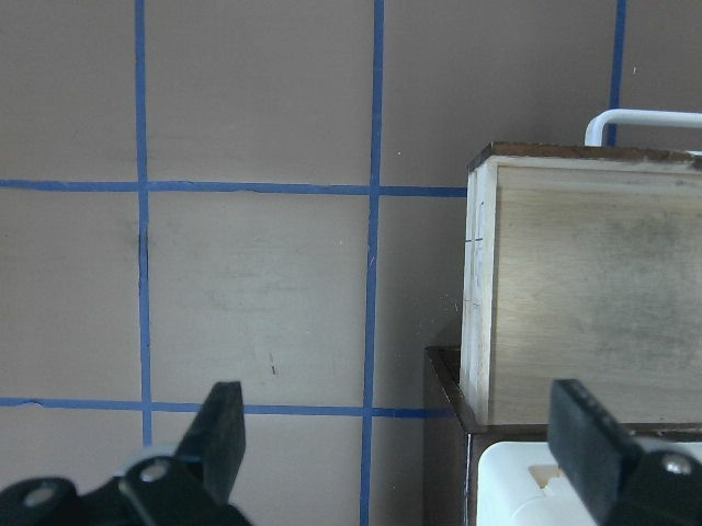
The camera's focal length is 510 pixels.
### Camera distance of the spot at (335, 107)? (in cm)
52.0 cm

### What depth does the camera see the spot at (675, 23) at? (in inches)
20.0 in

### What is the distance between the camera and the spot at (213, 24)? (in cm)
51.2 cm

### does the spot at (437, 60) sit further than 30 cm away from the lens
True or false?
True

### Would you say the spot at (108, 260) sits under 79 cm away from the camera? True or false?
True

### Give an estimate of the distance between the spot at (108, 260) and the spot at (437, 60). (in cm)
39.6 cm

